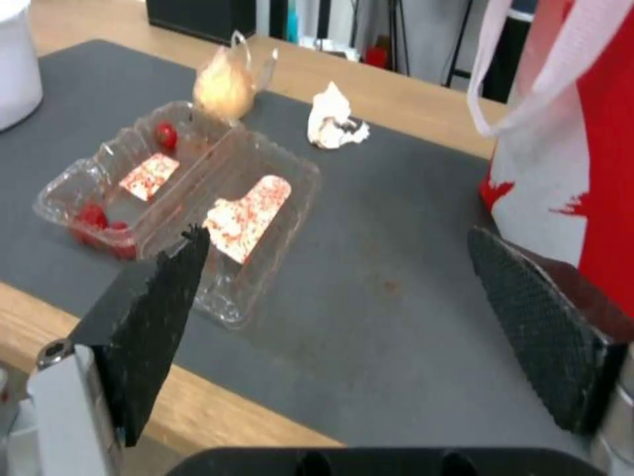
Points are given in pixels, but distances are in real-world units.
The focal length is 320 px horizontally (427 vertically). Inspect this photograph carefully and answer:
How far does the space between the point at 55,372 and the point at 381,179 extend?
0.397 metres

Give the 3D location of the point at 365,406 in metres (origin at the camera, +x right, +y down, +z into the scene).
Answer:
(0.035, 0.096, 0.241)

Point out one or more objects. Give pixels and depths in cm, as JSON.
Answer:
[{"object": "takeout bag", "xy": [568, 172], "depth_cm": 22.3}, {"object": "tray", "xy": [185, 198], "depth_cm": 32.5}]

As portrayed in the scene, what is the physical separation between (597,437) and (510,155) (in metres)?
0.261

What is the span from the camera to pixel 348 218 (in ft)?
1.215

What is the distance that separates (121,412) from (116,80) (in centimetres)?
56.1

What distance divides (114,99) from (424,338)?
0.490 meters

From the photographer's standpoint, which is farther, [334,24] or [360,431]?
[334,24]

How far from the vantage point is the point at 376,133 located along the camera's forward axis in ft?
1.673

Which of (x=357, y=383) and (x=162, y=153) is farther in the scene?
(x=162, y=153)

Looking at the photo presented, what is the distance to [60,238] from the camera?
0.302 m

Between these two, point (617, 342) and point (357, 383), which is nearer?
point (617, 342)

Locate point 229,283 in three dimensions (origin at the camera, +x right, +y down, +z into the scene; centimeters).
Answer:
(-8.0, 3.3, 29.3)

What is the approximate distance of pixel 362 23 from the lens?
7.107ft

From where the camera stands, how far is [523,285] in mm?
97

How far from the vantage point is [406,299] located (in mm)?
308

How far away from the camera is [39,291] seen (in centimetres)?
26.7

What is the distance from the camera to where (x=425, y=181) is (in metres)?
0.440
